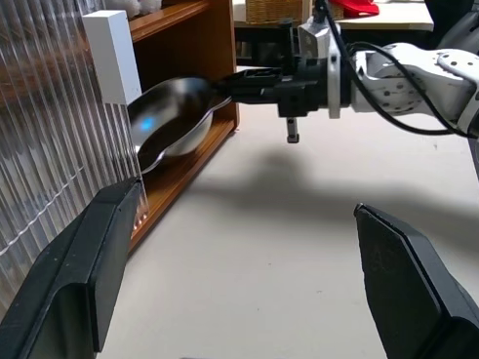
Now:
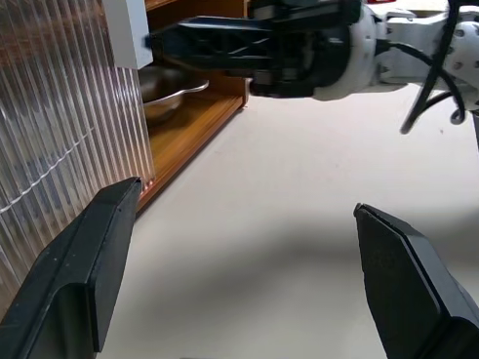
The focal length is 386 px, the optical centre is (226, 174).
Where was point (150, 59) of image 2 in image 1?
[139, 94]
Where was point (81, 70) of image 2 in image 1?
[67, 109]
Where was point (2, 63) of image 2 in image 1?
out of view
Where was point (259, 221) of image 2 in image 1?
[259, 252]
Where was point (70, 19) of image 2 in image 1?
[54, 57]
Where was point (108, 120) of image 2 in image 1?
[98, 157]
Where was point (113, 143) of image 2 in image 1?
[104, 181]
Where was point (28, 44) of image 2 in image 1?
[10, 87]
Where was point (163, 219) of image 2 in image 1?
[159, 254]
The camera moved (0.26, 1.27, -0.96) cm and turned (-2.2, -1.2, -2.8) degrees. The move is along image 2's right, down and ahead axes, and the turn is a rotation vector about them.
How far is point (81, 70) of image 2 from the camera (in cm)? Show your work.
Match in image 1: (67, 109)
Lens distortion: small
Without the rotation = (67, 109) rotated by (2.2, 1.2, 2.8) degrees = (79, 87)
Shift in y = 87 - 70 = 17 px
Pixels from centre = 87 - 174 = -87 px
Depth = (focal length * move down - pixels from centre * move ahead) / shift = (386 * 1.27 - (-87) * (-0.96)) / 17 = (490.22 - 83.52) / 17 = 406.7 / 17 = 23.9 cm
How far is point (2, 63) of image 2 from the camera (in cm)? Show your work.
Match in image 1: out of view, so can't triangulate
Estimated depth ≈ 19.3 cm
